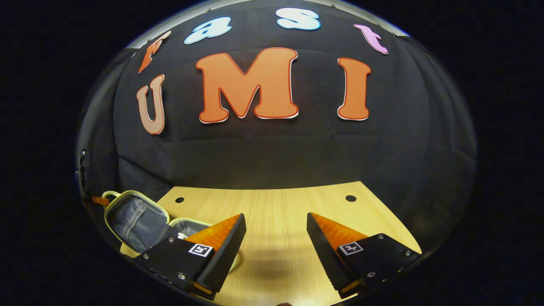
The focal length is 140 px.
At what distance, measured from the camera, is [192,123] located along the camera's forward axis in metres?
0.441

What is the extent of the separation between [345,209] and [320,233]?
457mm

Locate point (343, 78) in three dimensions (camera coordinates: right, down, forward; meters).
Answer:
(0.258, -0.328, 0.371)

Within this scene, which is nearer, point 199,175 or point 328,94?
point 328,94

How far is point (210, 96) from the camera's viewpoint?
0.397 meters

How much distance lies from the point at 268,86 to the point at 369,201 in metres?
0.659

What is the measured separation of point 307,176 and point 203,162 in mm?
454

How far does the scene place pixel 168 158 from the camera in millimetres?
497

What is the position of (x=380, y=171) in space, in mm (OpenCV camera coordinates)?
(580, 85, 560)

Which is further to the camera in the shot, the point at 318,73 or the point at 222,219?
the point at 222,219

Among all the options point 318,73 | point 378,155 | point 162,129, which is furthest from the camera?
point 378,155

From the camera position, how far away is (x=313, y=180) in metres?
0.590

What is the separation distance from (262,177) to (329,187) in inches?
12.84

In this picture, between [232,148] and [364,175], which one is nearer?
[232,148]

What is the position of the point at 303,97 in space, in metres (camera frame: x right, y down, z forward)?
(0.102, -0.225, 0.409)

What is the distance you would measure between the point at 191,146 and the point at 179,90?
268 millimetres

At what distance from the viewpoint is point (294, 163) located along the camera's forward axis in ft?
1.770

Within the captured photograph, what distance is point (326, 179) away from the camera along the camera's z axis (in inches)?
23.16

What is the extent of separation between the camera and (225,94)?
397 mm

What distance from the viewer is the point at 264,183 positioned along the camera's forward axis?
23.33 inches

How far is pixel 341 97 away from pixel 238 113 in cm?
37.4

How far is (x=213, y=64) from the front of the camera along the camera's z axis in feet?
1.116

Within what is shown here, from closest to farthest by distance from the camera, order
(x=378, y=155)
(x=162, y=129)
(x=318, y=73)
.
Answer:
(x=318, y=73), (x=162, y=129), (x=378, y=155)
